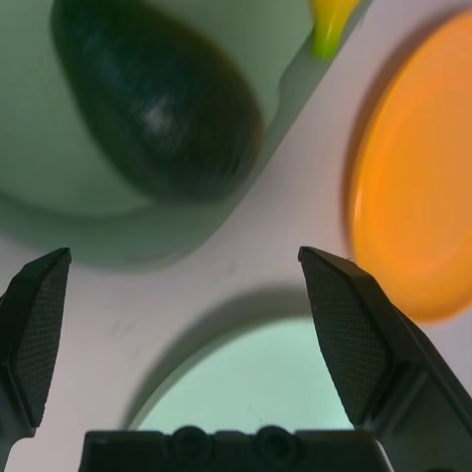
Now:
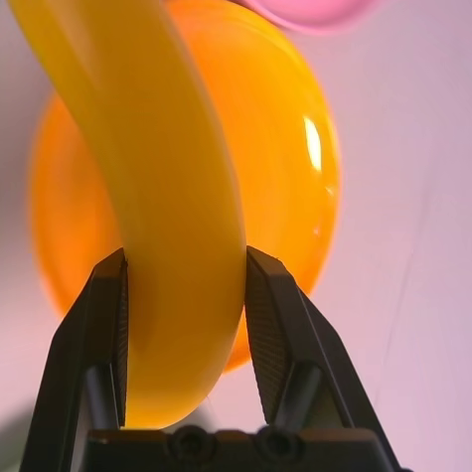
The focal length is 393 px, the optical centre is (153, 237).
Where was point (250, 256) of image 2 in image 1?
on the gripper
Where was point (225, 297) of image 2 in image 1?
out of view
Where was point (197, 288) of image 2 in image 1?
out of view
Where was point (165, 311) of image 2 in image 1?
out of view
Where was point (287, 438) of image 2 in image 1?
on the gripper
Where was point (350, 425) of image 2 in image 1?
on the gripper
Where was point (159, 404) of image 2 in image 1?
out of view
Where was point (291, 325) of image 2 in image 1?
on the gripper
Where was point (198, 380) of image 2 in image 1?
out of view
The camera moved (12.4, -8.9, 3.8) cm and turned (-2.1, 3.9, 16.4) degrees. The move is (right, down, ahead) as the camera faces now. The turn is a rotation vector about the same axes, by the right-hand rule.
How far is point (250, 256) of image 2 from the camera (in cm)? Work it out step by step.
Match in image 1: it moves with the camera, so can't triangulate
Estimated depth ~ 11.9 cm
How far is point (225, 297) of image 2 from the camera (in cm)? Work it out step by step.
Match in image 1: out of view, so can't triangulate
Estimated depth ~ 11.6 cm
